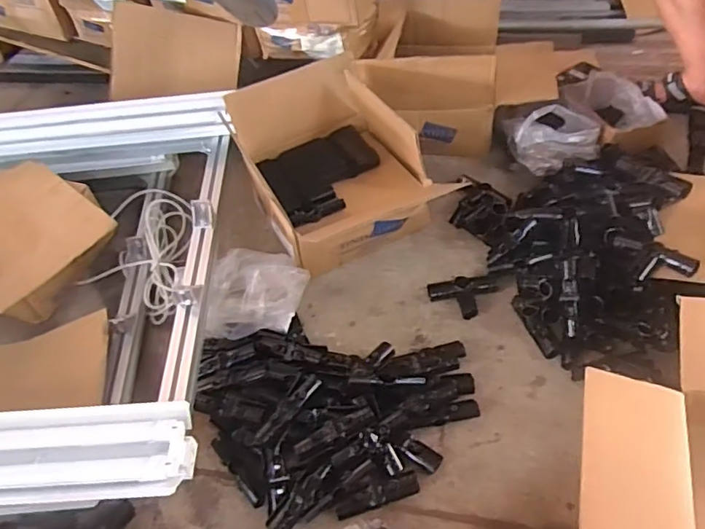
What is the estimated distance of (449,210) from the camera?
1191 millimetres

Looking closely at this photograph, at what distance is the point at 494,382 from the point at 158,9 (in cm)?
122.2

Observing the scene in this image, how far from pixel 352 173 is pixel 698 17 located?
0.92 meters

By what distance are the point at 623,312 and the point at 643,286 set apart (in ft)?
0.17

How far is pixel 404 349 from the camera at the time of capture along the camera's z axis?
1.02 metres

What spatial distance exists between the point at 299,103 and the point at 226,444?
28.67 inches

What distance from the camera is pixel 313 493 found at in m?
0.83

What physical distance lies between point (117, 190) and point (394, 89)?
27.55 inches

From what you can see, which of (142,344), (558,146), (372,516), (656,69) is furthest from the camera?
(656,69)

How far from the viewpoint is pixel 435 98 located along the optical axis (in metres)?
1.25

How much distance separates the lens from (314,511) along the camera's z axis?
831 mm

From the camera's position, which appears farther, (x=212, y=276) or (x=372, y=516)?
(x=212, y=276)

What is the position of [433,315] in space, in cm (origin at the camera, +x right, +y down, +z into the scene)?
(15.5, 9.7, 105.1)

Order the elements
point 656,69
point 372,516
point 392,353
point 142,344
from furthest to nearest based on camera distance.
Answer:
point 656,69 > point 142,344 > point 392,353 > point 372,516

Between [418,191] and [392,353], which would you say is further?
[418,191]

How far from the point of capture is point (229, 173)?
120.6 centimetres

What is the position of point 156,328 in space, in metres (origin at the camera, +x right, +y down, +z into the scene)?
(-0.393, 0.129, 1.099)

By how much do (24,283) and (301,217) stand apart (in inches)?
21.55

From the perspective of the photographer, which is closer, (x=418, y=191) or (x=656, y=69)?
(x=418, y=191)

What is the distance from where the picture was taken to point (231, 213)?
4.028ft

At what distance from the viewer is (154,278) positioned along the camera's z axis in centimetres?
112.8

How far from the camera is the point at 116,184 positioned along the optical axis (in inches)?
51.91

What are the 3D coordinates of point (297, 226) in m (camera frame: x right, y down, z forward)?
(-0.109, -0.076, 1.090)
